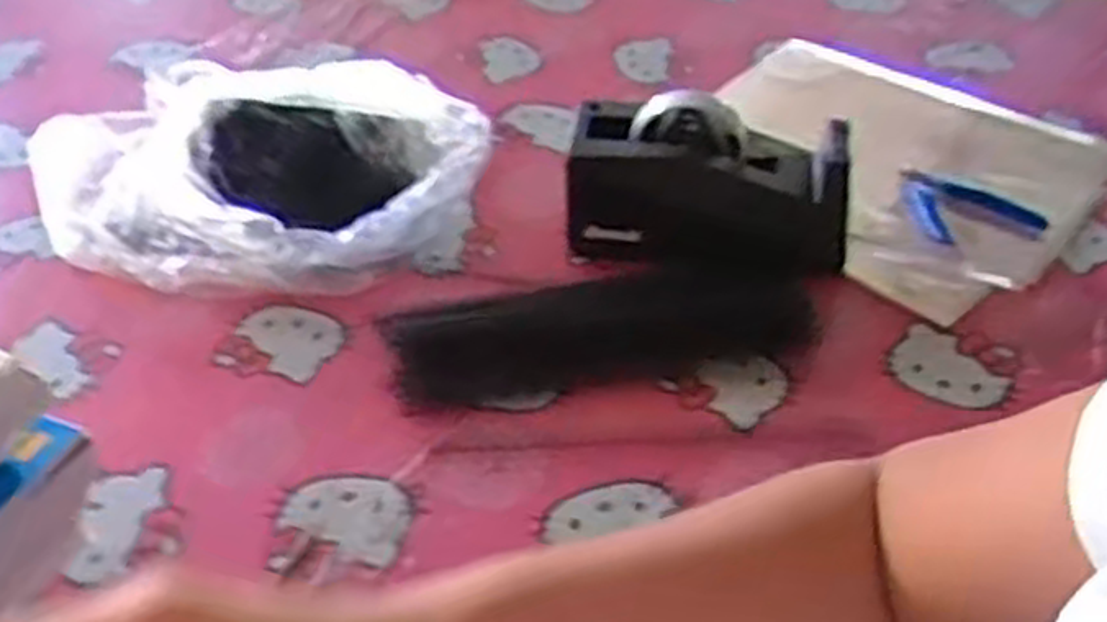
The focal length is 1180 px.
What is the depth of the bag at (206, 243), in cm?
90.2
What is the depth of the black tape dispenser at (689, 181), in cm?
84.4
